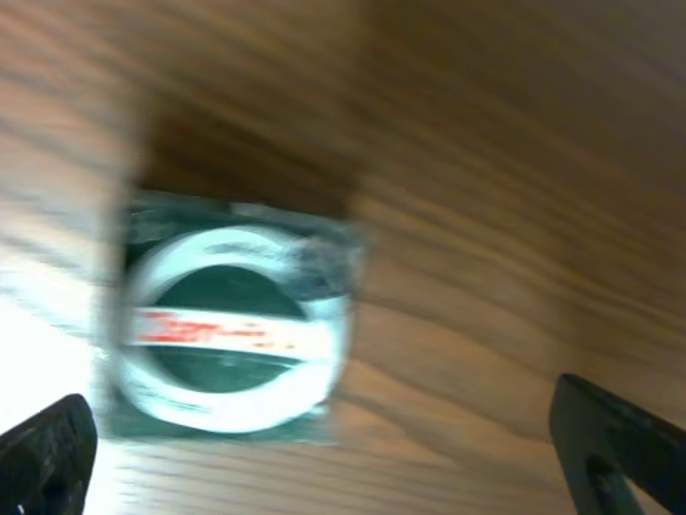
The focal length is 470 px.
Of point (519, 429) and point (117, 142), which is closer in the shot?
point (117, 142)

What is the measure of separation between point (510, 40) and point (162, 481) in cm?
18.1

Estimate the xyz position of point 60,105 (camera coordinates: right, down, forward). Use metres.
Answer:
(-0.073, -0.039, 0.114)

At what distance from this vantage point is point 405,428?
0.174 m

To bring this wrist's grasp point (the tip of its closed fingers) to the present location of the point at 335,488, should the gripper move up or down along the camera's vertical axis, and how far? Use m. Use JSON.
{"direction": "down", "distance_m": 0.051}

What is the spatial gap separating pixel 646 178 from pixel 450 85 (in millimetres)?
88

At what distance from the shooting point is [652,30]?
0.533 feet

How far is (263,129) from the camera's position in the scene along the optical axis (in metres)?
0.131

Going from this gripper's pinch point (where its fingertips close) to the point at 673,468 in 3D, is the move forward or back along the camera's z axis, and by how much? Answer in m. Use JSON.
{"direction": "back", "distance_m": 0.027}

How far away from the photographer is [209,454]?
6.01 inches

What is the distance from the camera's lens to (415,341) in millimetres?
166

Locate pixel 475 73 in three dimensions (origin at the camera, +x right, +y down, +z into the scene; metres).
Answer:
(0.041, -0.057, 0.147)

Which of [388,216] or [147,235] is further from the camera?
[388,216]

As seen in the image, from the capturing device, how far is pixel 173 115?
123 millimetres

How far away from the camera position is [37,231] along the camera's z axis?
12.0 centimetres

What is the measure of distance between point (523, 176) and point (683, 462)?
4.39 inches

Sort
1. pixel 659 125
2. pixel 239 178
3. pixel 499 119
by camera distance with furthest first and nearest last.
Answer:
pixel 659 125 → pixel 499 119 → pixel 239 178

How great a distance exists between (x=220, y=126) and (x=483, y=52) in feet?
0.276

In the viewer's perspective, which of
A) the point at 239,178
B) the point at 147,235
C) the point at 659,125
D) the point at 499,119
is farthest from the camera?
the point at 659,125

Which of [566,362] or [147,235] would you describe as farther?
[566,362]

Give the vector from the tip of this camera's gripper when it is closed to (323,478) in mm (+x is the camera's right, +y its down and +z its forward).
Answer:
(0, 46, 75)

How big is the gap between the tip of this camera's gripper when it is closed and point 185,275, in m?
0.046

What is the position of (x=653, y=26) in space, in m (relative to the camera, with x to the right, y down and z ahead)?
(0.104, -0.078, 0.162)

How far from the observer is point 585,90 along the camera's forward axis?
16.0cm

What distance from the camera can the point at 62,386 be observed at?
0.132 meters

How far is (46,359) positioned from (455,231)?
133 millimetres

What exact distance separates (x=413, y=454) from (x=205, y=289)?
0.370 feet
